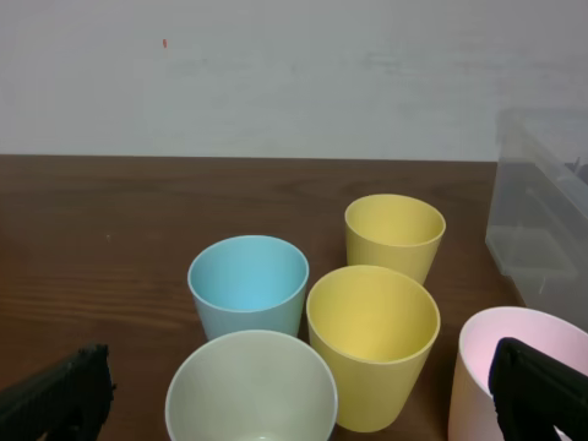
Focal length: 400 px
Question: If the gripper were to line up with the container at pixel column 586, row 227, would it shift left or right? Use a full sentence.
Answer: Relative to the end effector, the container at pixel column 586, row 227 falls on the right.

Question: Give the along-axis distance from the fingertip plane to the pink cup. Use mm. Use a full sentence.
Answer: In the pointing direction, the distance still to close between the jaws and the pink cup is 101 mm.

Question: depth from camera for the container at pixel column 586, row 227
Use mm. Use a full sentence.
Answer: As far as I can tell, the container at pixel column 586, row 227 is 225 mm from the camera.

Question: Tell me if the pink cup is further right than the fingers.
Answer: Yes

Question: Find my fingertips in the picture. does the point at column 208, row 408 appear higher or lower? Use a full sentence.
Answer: The point at column 208, row 408 is lower in the picture.

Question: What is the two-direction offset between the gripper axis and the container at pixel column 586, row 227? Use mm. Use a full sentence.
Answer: The sideways and vertical offset from the gripper's axis to the container at pixel column 586, row 227 is 168 mm to the right and 30 mm down.

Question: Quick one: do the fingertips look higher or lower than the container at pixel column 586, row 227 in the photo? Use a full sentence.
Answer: In the photo, the fingertips appear lower than the container at pixel column 586, row 227.

